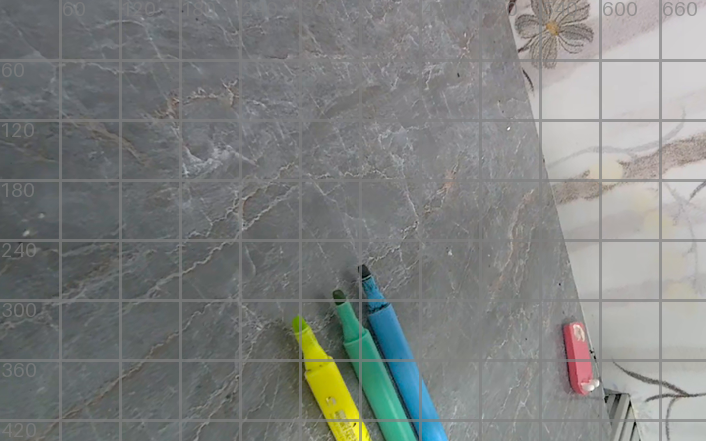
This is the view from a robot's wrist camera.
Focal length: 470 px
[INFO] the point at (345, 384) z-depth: 25 centimeters
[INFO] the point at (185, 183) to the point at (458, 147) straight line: 25 centimeters
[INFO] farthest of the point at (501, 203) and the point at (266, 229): the point at (501, 203)
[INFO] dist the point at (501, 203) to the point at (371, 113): 19 centimeters
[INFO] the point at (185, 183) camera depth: 22 centimeters
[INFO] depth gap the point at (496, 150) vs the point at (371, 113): 14 centimeters
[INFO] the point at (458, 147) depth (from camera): 40 centimeters
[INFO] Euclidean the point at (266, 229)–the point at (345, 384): 9 centimeters
